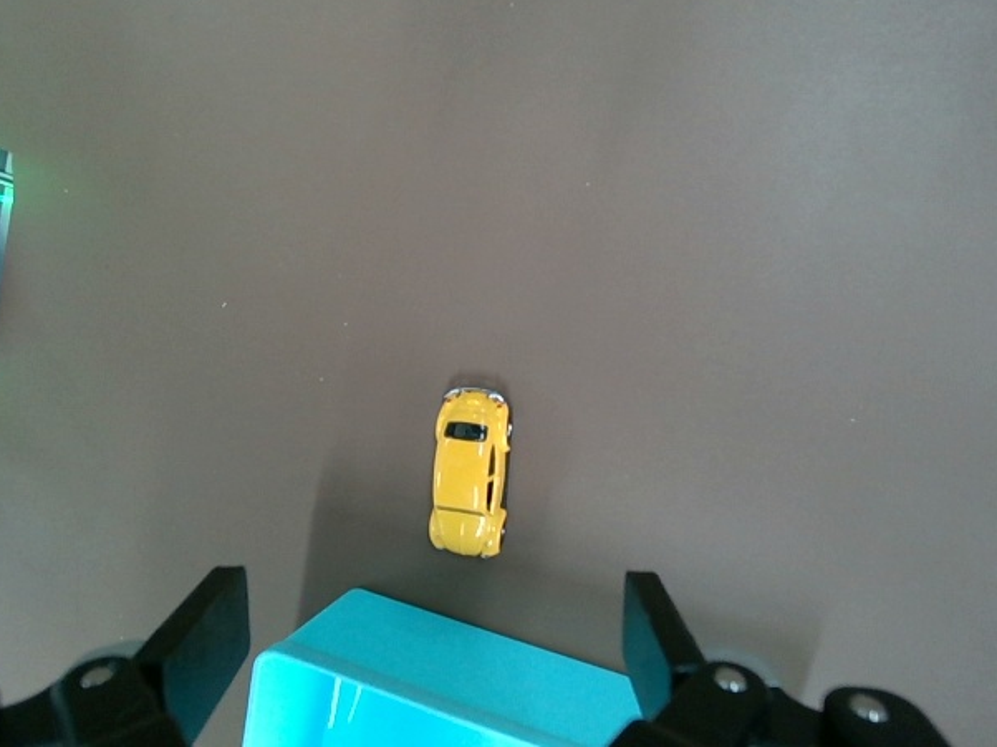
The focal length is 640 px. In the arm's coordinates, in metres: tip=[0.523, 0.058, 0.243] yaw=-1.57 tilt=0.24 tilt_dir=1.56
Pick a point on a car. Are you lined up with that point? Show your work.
Car: pixel (471, 469)
Where the gripper would land: (558, 403)
Gap right in the image ≈ -0.049 m
Gap up in the image ≈ -0.036 m
Image right, in the arm's axes = (cos(yaw), sin(yaw)) = (cos(-1.57), sin(-1.57)) = (0.001, -1.000)
Image up, in the arm's axes = (-sin(yaw), cos(yaw)) = (1.000, 0.001)
Move = gap right * image right + gap up * image up = -0.049 * (0.001, -1.000) + (-0.036) * (1.000, 0.001) = (-0.036, 0.049) m
Goal = tip + move = (0.523, 0.058) + (-0.036, 0.049) = (0.487, 0.107) m
Distance to move = sqrt((-0.036)^2 + 0.049^2) = 0.061 m
Lined up (within 0.02 m)? 0.061 >= 0.02, so no
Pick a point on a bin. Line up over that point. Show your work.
Bin: pixel (447, 679)
Where the gripper would land: (558, 403)
Gap right in the image ≈ -0.052 m
Gap up in the image ≈ -0.145 m
Image right, in the arm's axes = (cos(yaw), sin(yaw)) = (cos(-1.57), sin(-1.57)) = (0.001, -1.000)
Image up, in the arm's axes = (-sin(yaw), cos(yaw)) = (1.000, 0.001)
Move = gap right * image right + gap up * image up = -0.052 * (0.001, -1.000) + (-0.145) * (1.000, 0.001) = (-0.145, 0.052) m
Goal = tip + move = (0.523, 0.058) + (-0.145, 0.052) = (0.378, 0.110) m
Distance to move = sqrt((-0.145)^2 + 0.052^2) = 0.154 m
Lined up before moving (within 0.02 m)? 0.154 >= 0.02, so no
